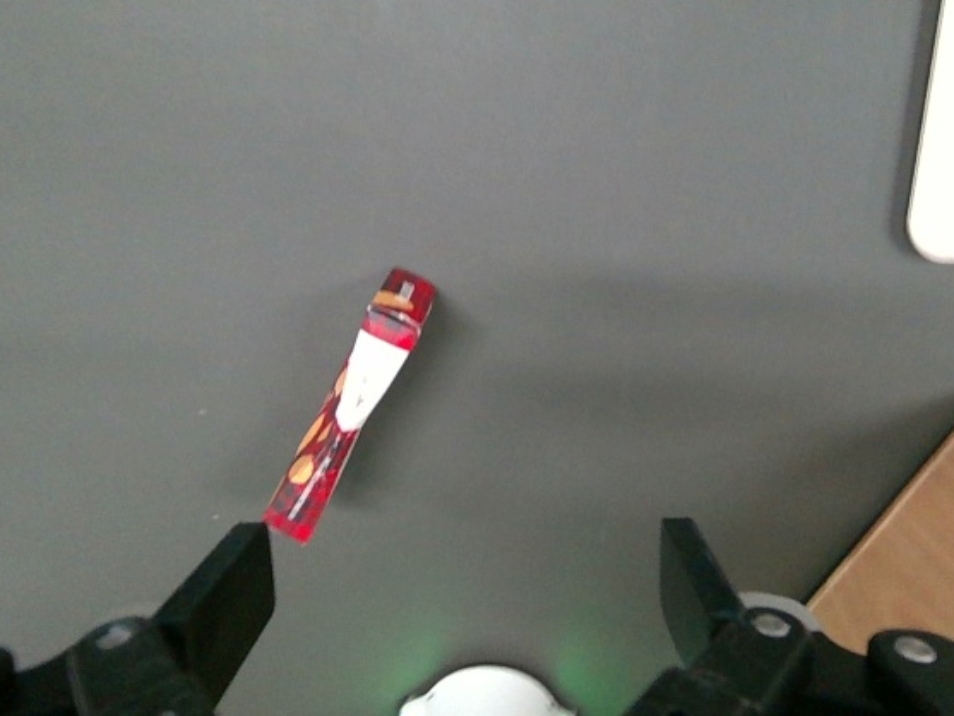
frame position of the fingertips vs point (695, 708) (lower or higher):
higher
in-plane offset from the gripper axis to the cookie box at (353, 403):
left by 9.8 cm; down by 6.3 cm
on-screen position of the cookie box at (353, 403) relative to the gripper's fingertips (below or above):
above
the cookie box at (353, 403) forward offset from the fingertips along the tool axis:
30.7 cm
